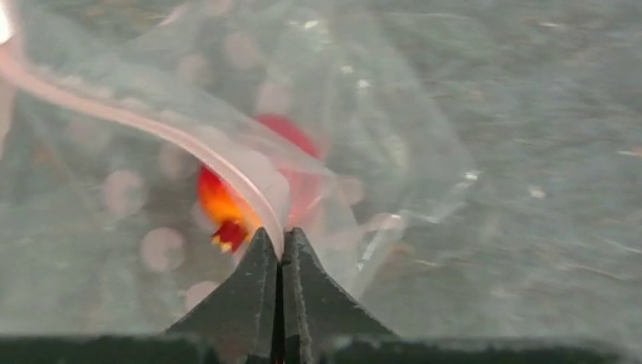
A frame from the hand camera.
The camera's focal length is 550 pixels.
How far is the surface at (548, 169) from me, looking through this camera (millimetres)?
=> About 426 millimetres
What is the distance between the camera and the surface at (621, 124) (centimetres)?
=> About 45.8 centimetres
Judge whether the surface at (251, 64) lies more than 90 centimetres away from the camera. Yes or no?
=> No
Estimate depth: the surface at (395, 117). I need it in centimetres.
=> About 39.9 centimetres
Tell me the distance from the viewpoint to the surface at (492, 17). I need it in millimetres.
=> About 448 millimetres
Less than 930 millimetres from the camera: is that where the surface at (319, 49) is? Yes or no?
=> Yes
